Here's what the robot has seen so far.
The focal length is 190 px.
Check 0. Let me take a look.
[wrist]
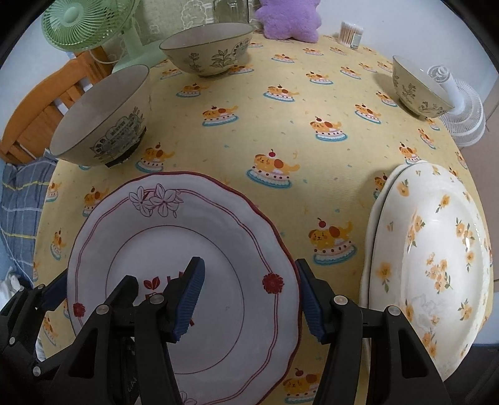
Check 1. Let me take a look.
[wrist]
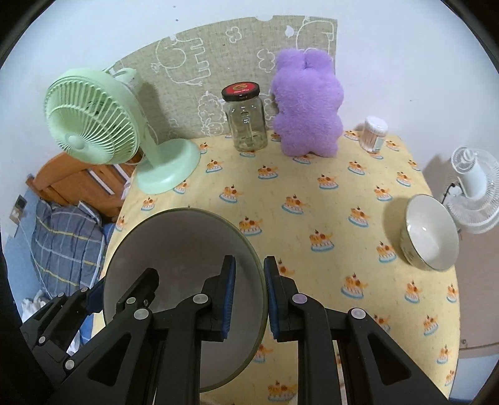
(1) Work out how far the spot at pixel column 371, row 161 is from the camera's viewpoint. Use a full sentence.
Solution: From the viewpoint of this photo, the spot at pixel column 371, row 161 is 34.2 cm away.
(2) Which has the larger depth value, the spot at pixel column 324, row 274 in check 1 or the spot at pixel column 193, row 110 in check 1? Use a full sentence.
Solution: Depth comparison of the spot at pixel column 324, row 274 in check 1 and the spot at pixel column 193, row 110 in check 1: the farther is the spot at pixel column 193, row 110 in check 1.
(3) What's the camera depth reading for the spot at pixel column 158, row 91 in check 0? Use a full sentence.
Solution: From where the picture was taken, the spot at pixel column 158, row 91 in check 0 is about 21.5 cm away.
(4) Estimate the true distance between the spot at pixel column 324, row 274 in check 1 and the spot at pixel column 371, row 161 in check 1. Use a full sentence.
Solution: Between the spot at pixel column 324, row 274 in check 1 and the spot at pixel column 371, row 161 in check 1, the distance is 27.2 cm.
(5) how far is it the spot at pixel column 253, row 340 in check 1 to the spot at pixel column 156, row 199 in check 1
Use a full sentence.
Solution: A string stretched from the spot at pixel column 253, row 340 in check 1 to the spot at pixel column 156, row 199 in check 1 would measure 36.3 cm.
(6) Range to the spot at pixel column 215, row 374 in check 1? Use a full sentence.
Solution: The picture puts the spot at pixel column 215, row 374 in check 1 at a depth of 8.5 cm.
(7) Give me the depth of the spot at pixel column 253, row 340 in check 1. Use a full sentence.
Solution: Along the camera's viewing axis, the spot at pixel column 253, row 340 in check 1 is 8.8 cm out.
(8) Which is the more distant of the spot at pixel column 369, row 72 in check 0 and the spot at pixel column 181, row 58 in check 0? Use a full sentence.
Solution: Between the spot at pixel column 369, row 72 in check 0 and the spot at pixel column 181, row 58 in check 0, the greater distance from the camera belongs to the spot at pixel column 369, row 72 in check 0.
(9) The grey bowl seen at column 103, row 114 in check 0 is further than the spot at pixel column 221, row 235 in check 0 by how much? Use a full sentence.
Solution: The grey bowl seen at column 103, row 114 in check 0 sits deeper in the scene than the spot at pixel column 221, row 235 in check 0, by 3.1 cm.
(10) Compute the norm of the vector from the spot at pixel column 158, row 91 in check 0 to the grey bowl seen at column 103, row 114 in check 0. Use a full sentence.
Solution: The grey bowl seen at column 103, row 114 in check 0 lies at a distance from the spot at pixel column 158, row 91 in check 0 of about 9.6 cm.
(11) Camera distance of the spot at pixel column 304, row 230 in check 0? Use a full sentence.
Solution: The picture puts the spot at pixel column 304, row 230 in check 0 at a depth of 13.9 cm.
